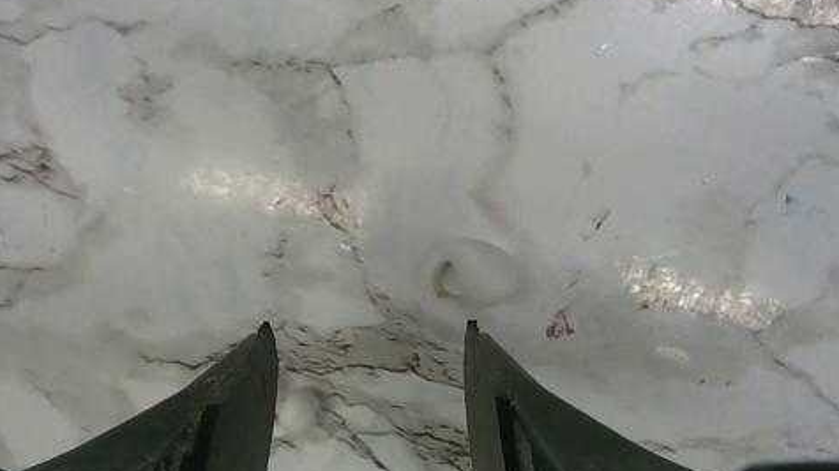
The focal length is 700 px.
Would you say the marble at (601, 96) is left or right of the gripper?
Answer: Right.
how much further does the gripper need to advance to be level with the marble at (601, 96)
Use centimeters.
Answer: 5.9 centimetres.
